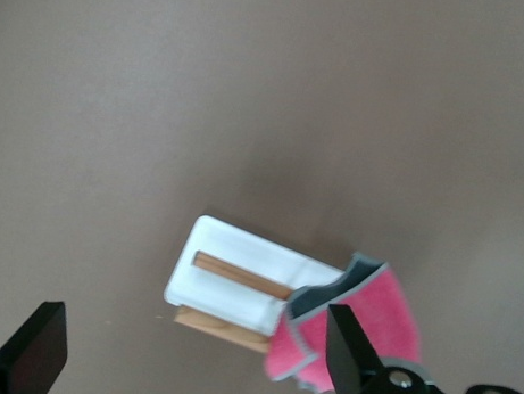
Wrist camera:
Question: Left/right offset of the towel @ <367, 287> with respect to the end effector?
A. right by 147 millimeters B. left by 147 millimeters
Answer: A. right by 147 millimeters

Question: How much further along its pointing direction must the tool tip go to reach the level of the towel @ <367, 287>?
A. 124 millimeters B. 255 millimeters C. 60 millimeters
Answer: B. 255 millimeters

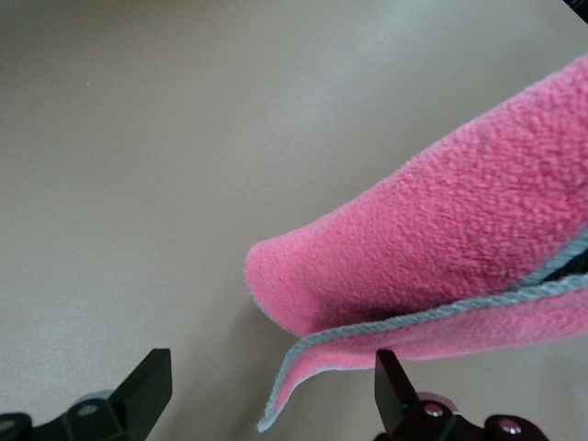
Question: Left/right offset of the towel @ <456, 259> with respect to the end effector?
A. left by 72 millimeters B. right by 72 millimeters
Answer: B. right by 72 millimeters

